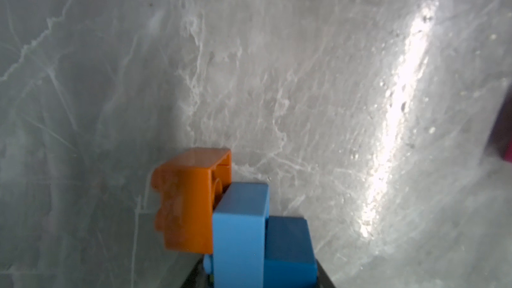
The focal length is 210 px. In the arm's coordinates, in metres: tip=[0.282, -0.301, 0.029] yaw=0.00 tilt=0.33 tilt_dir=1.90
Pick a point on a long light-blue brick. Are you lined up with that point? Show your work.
Long light-blue brick: pixel (240, 253)
Where the gripper would land: (261, 268)
Offset right in the picture ≈ -0.005 m
Offset up in the picture ≈ 0.018 m
Picture right, in the arm's axes = (cos(yaw), sin(yaw)) = (cos(0.00), sin(0.00)) = (1.000, 0.000)
Picture up, in the arm's axes = (-sin(yaw), cos(yaw)) = (0.000, 1.000)
Move = offset right × picture right + offset up × picture up = -0.005 × (1.000, 0.000) + 0.018 × (0.000, 1.000) = (-0.005, 0.018) m
New position = tip + move = (0.282, -0.301) + (-0.005, 0.018) = (0.277, -0.283) m
Distance to move = √((-0.005)² + 0.018²) = 0.019 m
Lined up (within 0.02 m)? 0.019 < 0.02, so yes
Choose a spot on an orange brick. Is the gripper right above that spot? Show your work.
Orange brick: pixel (188, 199)
Where the gripper would land: (261, 268)
Offset right in the picture ≈ -0.027 m
Offset up in the picture ≈ 0.034 m
Picture right, in the arm's axes = (cos(yaw), sin(yaw)) = (cos(0.00), sin(0.00)) = (1.000, 0.000)
Picture up, in the arm's axes = (-sin(yaw), cos(yaw)) = (0.000, 1.000)
Move = offset right × picture right + offset up × picture up = -0.027 × (1.000, 0.000) + 0.034 × (0.000, 1.000) = (-0.027, 0.034) m
New position = tip + move = (0.282, -0.301) + (-0.027, 0.034) = (0.255, -0.267) m
Distance to move = √((-0.027)² + 0.034²) = 0.043 m
Lined up (within 0.02 m)? 0.043 ≥ 0.02, so no
